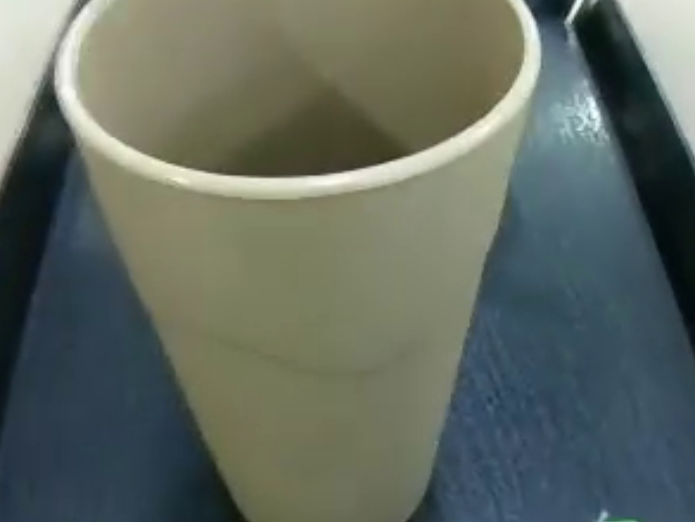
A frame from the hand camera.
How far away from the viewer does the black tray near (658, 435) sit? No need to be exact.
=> 28 centimeters
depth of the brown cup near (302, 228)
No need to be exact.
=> 13 centimeters
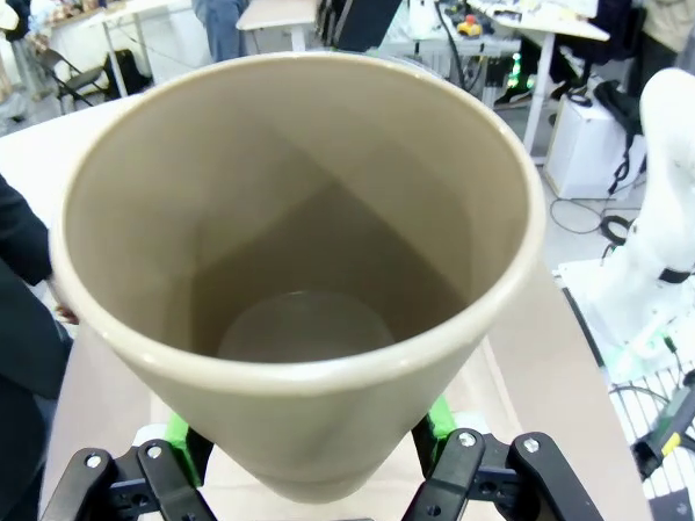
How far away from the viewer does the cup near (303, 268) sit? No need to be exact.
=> 15 centimeters
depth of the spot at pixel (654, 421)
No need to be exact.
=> 46 centimeters
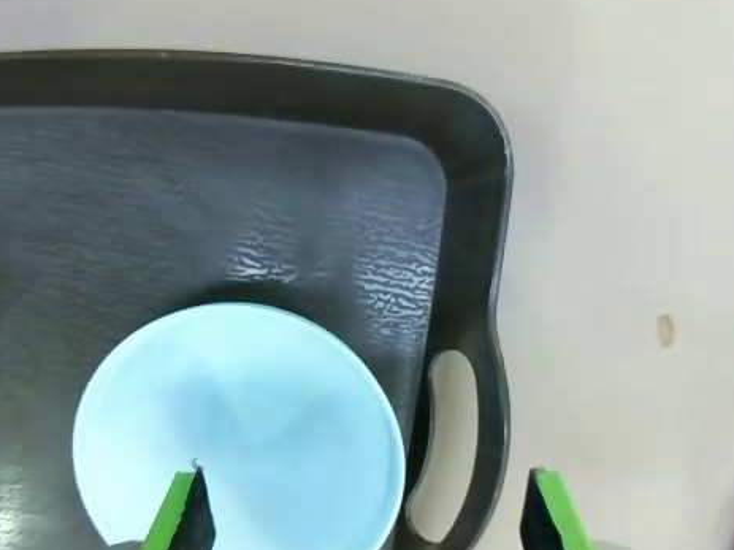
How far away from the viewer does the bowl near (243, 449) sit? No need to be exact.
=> 19 centimeters
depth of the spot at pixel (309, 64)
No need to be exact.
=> 20 centimeters
